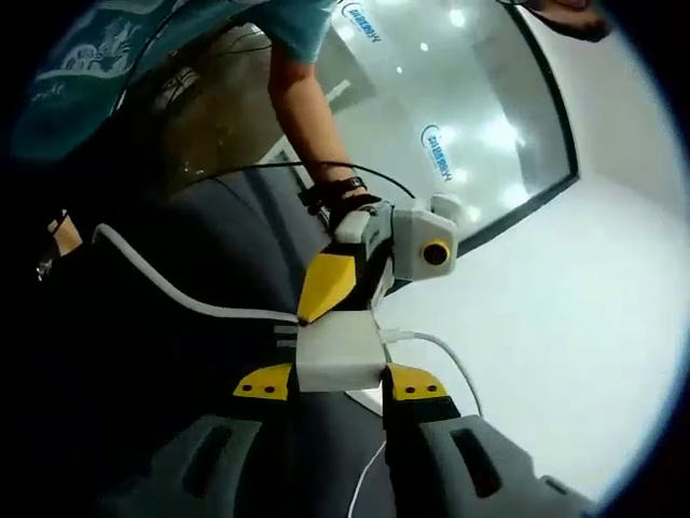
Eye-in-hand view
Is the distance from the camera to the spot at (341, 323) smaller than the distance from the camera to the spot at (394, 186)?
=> Yes
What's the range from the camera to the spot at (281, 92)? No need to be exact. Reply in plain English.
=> The estimated depth of the spot at (281, 92) from the camera is 11 inches.
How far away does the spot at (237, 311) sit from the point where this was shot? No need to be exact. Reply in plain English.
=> Measured from the camera, the spot at (237, 311) is 6 inches away.
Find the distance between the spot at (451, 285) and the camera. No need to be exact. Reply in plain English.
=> In camera coordinates, the spot at (451, 285) has a depth of 34 inches.
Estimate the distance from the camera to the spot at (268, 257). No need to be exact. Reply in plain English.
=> The range from the camera to the spot at (268, 257) is 11 inches.
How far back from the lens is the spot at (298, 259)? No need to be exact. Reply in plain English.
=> The z-distance from the camera to the spot at (298, 259) is 15 inches.
